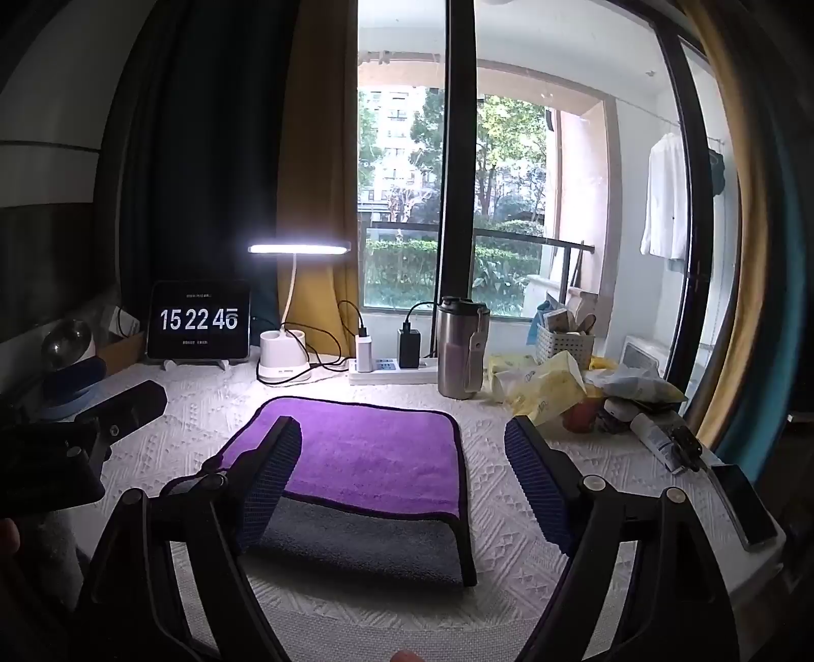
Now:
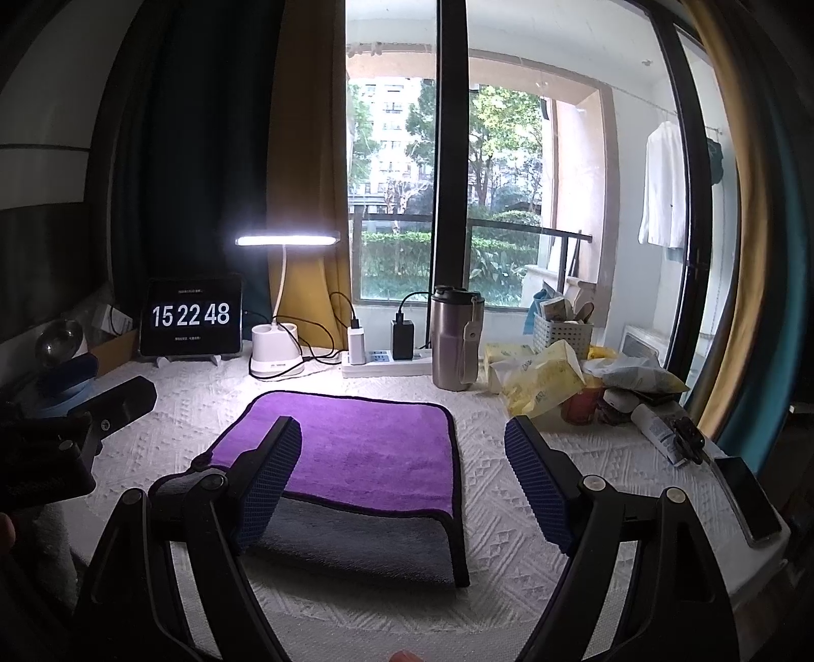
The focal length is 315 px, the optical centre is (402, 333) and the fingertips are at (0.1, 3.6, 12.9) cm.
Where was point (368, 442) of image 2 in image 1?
[376, 448]
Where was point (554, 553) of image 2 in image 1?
[556, 555]
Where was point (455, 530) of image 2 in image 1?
[462, 532]
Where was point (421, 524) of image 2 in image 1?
[429, 527]
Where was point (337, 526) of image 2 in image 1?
[347, 529]
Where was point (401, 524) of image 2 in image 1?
[410, 526]
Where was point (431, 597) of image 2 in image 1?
[439, 596]
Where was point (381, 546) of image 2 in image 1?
[390, 547]
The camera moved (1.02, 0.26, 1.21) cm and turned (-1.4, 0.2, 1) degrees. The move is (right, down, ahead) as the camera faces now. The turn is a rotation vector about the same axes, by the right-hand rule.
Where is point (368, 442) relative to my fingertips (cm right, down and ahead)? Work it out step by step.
Match in image 1: (376, 448)
Lens distortion: small
Corrected for the turn = (376, 448) rotated by (1.4, -0.2, -1) degrees = (377, 440)
Disparity in x = 377 - 368 = 9 px, too small to triangulate
Depth: about 37.2 cm
Right of the camera: about -4.2 cm
Down from the camera: about 13.6 cm
From the fingertips = (right, down, depth) - fingertips = (-4.2, 13.6, 37.2) - (0.1, 3.6, 12.9) = (-4.3, 10.0, 24.3) cm
If I closed now, would that point be between the fingertips? no
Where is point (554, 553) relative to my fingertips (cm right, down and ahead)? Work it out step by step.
Match in image 1: (556, 555)
Lens distortion: too large to triangulate
Depth: about 20.2 cm
Right of the camera: about 13.5 cm
Down from the camera: about 19.4 cm
From the fingertips = (right, down, depth) - fingertips = (13.5, 19.4, 20.2) - (0.1, 3.6, 12.9) = (13.4, 15.8, 7.3) cm
If I closed now, would that point be between the fingertips? no
